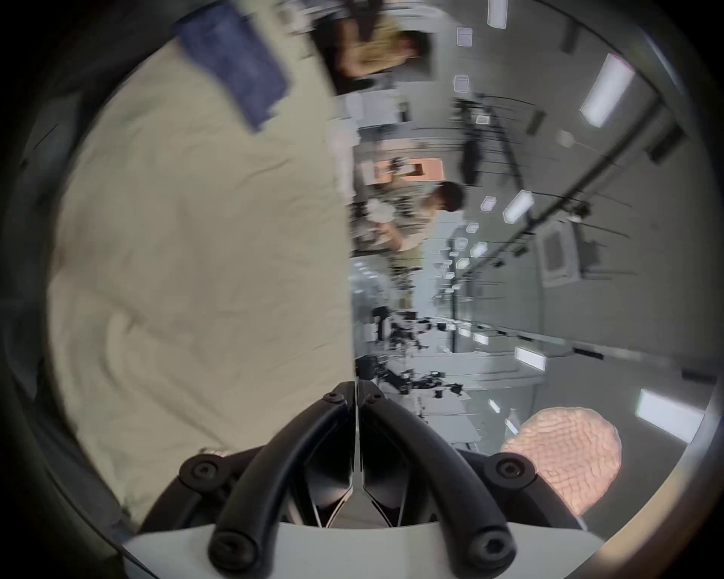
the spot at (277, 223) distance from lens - 415 mm
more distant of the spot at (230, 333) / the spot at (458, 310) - the spot at (458, 310)
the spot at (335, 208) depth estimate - 710 mm
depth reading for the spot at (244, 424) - 315 mm
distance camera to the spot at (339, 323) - 807 mm
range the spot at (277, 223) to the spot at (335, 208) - 340 mm
